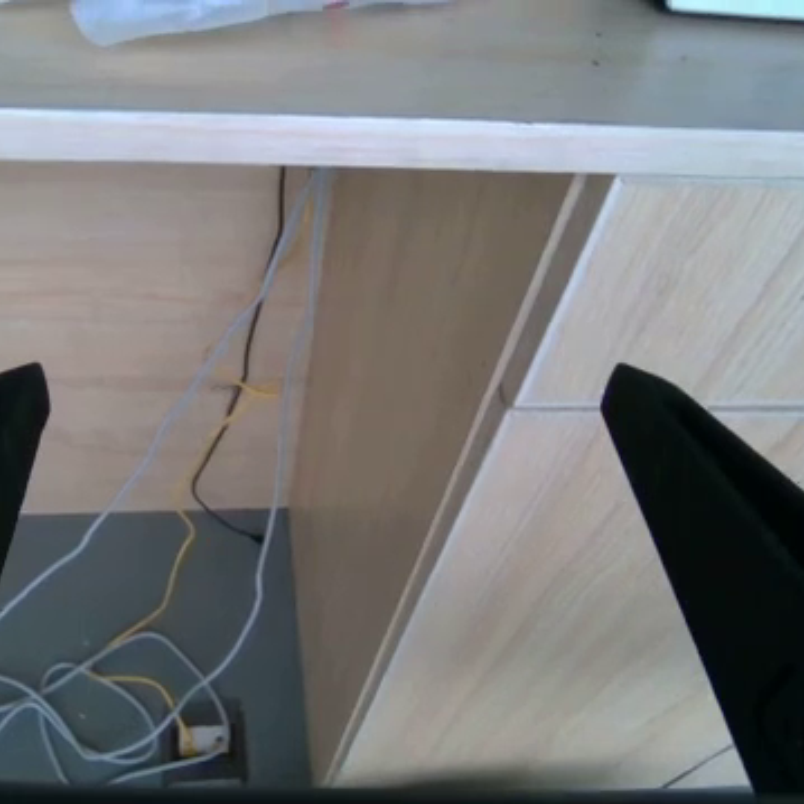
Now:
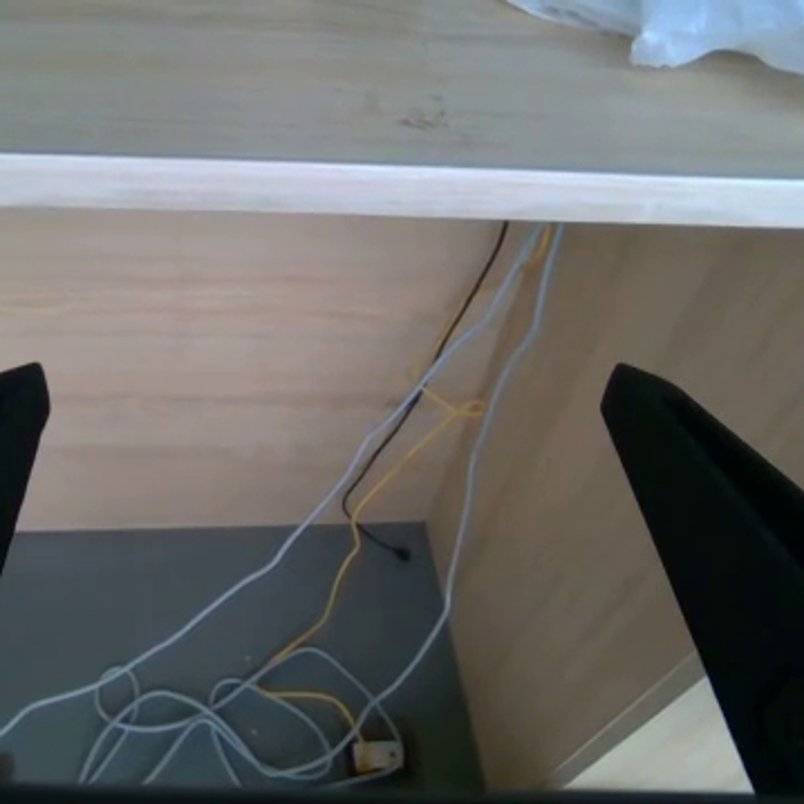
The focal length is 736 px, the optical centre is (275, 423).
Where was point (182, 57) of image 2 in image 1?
out of view
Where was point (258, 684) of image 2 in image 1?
[92, 668]
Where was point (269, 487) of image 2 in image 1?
[117, 471]
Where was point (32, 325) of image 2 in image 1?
out of view
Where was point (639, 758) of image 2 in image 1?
[391, 740]
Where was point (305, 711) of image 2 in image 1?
[136, 695]
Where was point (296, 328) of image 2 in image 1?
[99, 308]
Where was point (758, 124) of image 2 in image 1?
[58, 52]
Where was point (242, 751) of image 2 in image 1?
[66, 734]
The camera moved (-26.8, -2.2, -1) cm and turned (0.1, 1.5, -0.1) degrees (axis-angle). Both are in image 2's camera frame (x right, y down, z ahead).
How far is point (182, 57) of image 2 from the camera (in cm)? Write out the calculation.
In image 1: out of view, so can't triangulate
Estimated depth ≈ 25.8 cm
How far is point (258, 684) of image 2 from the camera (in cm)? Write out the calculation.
In image 1: (92, 668)
Lens distortion: small
Corrected for the turn = (92, 668) rotated by (-0.1, -1.5, 0.1) degrees = (71, 671)
Disparity in x = 71 − 258 = -187 px
Pixels from centre = 71 − 275 = -204 px
Depth = (focal length × move right − pixels from centre × move ahead) ÷ disparity = (736 × (-26.8) − (-204) × (-1)) ÷ (-187) = (-19724.8 − 204) ÷ (-187) = -19928.8 ÷ (-187) = 106.6 cm
